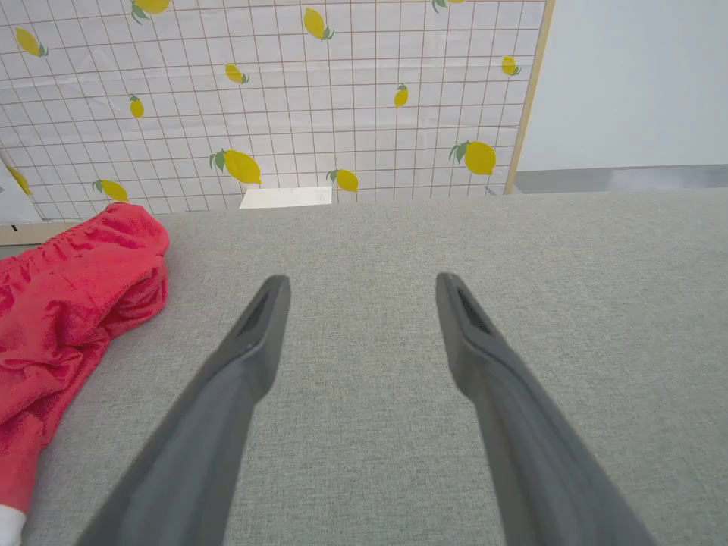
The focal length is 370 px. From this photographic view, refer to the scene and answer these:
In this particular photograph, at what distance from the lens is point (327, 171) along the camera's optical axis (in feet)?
3.005

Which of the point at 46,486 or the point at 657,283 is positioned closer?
the point at 46,486

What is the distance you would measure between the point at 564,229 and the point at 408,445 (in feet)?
0.927

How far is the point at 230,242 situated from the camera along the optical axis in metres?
0.366

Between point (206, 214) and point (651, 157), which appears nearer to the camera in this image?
point (206, 214)

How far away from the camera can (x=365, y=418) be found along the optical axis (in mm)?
219

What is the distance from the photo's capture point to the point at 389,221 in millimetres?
399

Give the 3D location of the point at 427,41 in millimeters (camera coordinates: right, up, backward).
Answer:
(132, 485, -750)

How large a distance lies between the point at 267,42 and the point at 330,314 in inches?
27.42

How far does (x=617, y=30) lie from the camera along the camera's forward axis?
0.925 m

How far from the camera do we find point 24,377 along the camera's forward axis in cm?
23.4

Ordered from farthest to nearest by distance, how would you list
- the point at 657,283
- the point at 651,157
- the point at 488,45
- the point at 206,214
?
the point at 651,157
the point at 488,45
the point at 206,214
the point at 657,283

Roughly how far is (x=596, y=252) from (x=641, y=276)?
0.041m

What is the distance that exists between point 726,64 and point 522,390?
1.483 metres

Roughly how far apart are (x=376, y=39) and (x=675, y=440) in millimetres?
799

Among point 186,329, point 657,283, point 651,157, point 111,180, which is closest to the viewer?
point 186,329

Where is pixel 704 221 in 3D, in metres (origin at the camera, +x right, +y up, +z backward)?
(0.362, 0.055, -0.391)

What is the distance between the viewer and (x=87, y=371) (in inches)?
9.49

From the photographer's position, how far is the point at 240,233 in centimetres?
38.2

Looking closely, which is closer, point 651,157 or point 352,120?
point 352,120

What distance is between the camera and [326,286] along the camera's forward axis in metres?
0.306

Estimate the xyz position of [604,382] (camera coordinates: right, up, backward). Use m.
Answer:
(0.151, -0.069, -0.236)

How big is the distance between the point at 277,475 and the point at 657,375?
241mm
